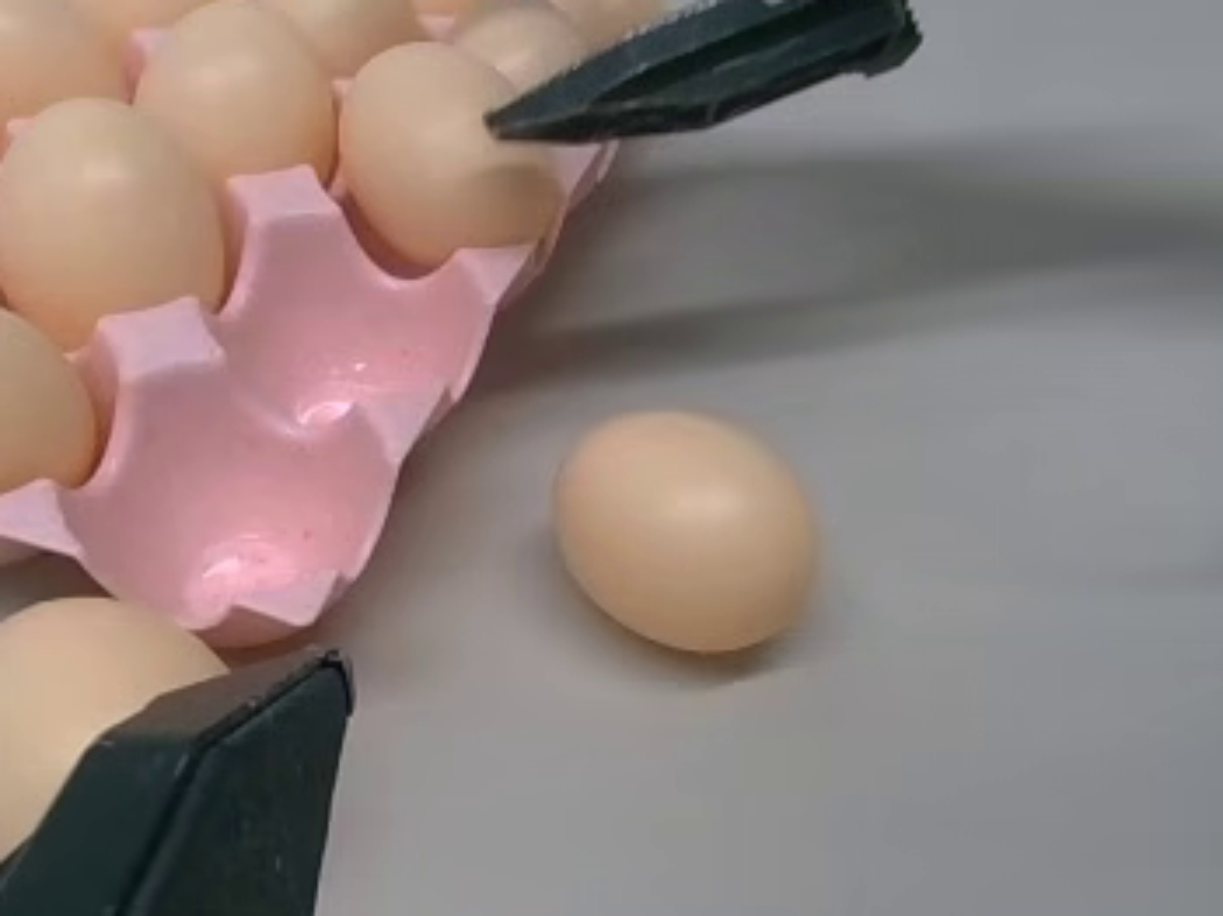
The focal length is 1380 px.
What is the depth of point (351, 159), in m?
0.260
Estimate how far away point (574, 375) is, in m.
0.294
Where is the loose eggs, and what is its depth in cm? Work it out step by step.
Position in the image: (686, 533)
Opposite edges: (557, 533), (815, 533)
Size in pixels = 815 - 557 = 258 px
True size ≈ 4.4 cm
Distance from the camera = focal length × true size / size in pixels = 1380 × 4.4 / 258 = 23.5 cm
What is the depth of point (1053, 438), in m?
0.304
